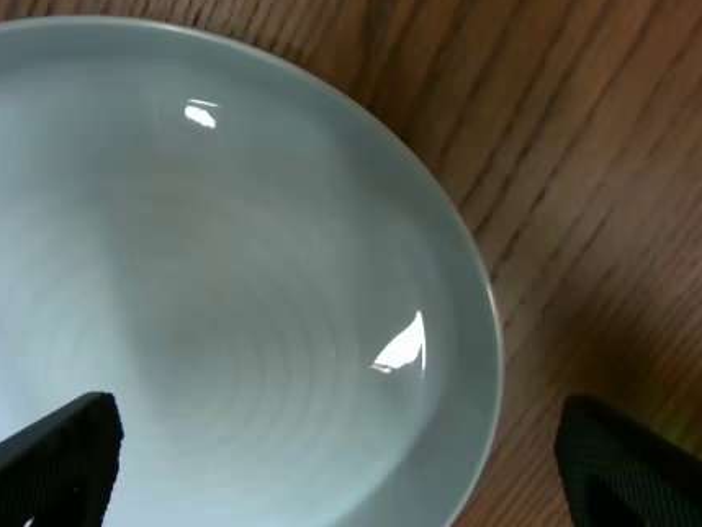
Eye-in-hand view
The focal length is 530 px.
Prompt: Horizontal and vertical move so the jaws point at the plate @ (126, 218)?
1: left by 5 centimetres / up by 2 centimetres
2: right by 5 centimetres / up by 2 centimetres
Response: 1

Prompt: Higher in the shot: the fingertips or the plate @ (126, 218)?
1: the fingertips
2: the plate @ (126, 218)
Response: 2

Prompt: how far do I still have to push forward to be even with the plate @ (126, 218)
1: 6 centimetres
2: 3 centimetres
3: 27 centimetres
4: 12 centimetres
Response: 1

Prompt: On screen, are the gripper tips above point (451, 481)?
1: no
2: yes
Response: 2

